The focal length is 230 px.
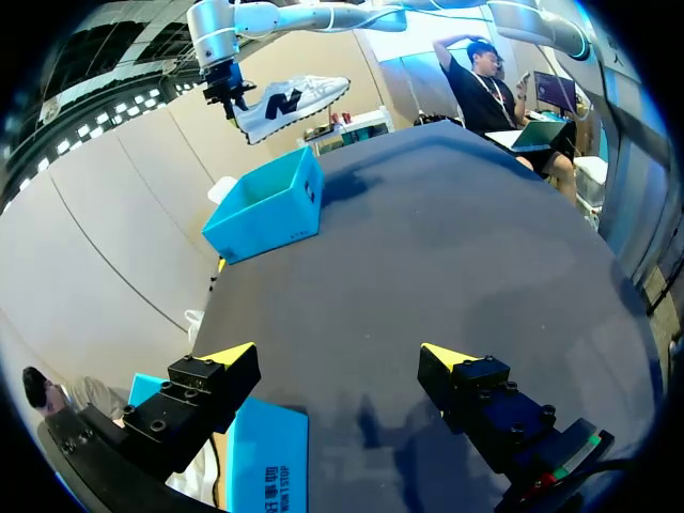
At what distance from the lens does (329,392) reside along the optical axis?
285mm

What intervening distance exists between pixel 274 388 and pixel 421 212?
18.03 inches

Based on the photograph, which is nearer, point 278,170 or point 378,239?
point 378,239

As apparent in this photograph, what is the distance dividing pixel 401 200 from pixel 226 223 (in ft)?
1.462

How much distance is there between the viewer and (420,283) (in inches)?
14.02

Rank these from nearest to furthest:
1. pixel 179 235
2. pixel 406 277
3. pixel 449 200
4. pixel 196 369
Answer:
pixel 196 369 → pixel 406 277 → pixel 449 200 → pixel 179 235

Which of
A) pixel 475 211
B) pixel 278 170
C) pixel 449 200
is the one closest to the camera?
pixel 475 211

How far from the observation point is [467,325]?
10.88 inches

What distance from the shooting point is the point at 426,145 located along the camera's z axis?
28.17 inches

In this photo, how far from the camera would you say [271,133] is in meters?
0.459

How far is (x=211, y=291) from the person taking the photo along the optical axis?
1.878m

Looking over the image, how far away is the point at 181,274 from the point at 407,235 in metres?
1.852

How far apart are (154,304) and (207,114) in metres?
2.066

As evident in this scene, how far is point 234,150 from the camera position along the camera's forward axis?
2.223 m

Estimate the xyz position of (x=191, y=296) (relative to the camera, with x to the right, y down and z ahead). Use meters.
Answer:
(-1.257, 0.296, 1.606)

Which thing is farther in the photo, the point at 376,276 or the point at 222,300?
the point at 222,300

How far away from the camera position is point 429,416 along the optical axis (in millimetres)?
215

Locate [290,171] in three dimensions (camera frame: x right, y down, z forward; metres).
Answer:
(-0.189, -0.341, 0.794)

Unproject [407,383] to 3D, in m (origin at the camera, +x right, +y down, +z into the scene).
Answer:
(0.089, 0.160, 0.258)

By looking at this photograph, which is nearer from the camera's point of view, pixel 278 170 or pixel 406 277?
pixel 406 277

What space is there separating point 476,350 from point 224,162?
110.02 inches

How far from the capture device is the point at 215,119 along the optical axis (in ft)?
6.241

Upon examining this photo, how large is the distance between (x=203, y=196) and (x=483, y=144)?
2504mm
